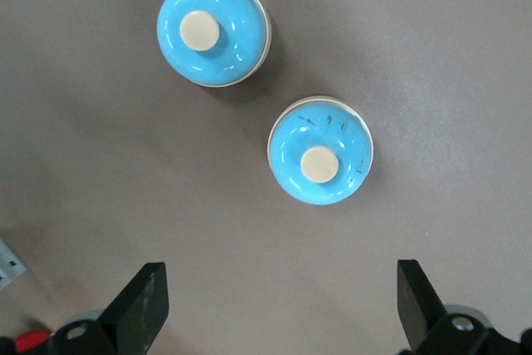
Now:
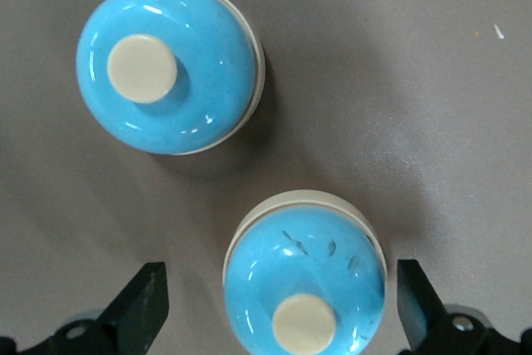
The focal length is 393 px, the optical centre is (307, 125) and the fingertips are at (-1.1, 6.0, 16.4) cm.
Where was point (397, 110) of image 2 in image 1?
[362, 33]
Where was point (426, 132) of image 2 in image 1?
[383, 44]
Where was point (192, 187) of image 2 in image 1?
[238, 109]
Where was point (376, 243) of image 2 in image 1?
[358, 116]
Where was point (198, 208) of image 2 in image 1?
[244, 122]
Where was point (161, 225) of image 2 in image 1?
[221, 135]
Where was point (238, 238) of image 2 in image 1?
[273, 130]
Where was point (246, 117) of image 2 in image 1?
[264, 54]
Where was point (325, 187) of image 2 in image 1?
[321, 92]
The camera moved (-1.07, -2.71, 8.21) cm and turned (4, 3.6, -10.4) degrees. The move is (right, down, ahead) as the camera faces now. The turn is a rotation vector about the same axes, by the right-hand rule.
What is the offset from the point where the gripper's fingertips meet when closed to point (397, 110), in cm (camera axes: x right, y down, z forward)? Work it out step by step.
Match in image 1: (362, 33)
Lens distortion: small
Without the rotation = (362, 33) rotated by (-4, -3.6, 10.4) degrees = (349, 71)
Parallax in x = 349 - 397 = -48 px
Pixels from centre = 349 - 307 = 42 px
Depth = (focal length × move right - pixels from centre × move ahead) / parallax = (393 × (-1.07) - 42 × 8.21) / (-48) = (-420.51 - 344.82) / (-48) = -765.33 / (-48) = 15.9 cm
Right of the camera = (x - centre x) × depth / focal length = (397 - 307) × 15.9 / 393 = 3.6 cm
Down from the camera = (y - centre y) × depth / focal length = (110 - 125) × 15.9 / 393 = -0.6 cm
Offset = (right, down, depth) - fingertips = (3.6, -0.6, 15.9) - (-1.1, 6.0, 16.4) = (4.7, -6.6, -0.5) cm
Between the fingers? no
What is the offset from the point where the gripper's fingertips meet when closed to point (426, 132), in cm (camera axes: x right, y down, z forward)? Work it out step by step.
Match in image 1: (383, 44)
Lens distortion: small
Without the rotation = (383, 44) rotated by (-4, -3.6, 10.4) degrees = (368, 85)
Parallax in x = 368 - 426 = -58 px
Pixels from centre = 368 - 307 = 61 px
Depth = (focal length × move right - pixels from centre × move ahead) / parallax = (393 × (-1.07) - 61 × 8.21) / (-58) = (-420.51 - 500.81) / (-58) = -921.32 / (-58) = 15.9 cm
Right of the camera = (x - centre x) × depth / focal length = (426 - 307) × 15.9 / 393 = 4.8 cm
Down from the camera = (y - centre y) × depth / focal length = (132 - 125) × 15.9 / 393 = 0.3 cm
Offset = (right, down, depth) - fingertips = (4.8, 0.3, 15.9) - (-1.1, 6.0, 16.4) = (5.9, -5.7, -0.5) cm
Between the fingers? no
